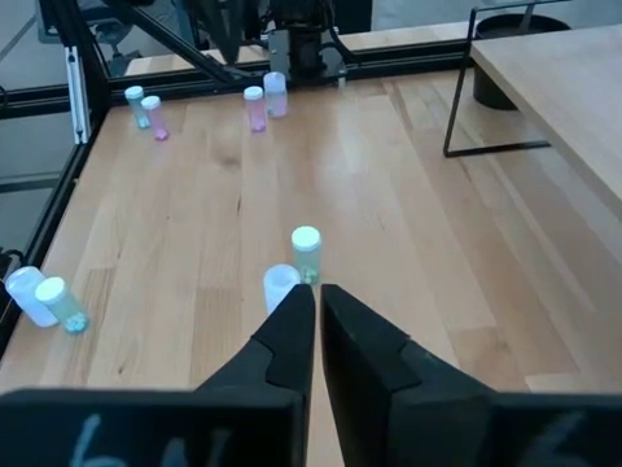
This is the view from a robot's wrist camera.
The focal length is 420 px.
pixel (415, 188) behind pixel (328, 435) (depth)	19.9 cm.
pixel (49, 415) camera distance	3.3 cm.
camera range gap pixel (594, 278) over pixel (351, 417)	34.5 cm.
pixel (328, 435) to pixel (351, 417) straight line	27.7 cm.
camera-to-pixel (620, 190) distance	29.6 cm.
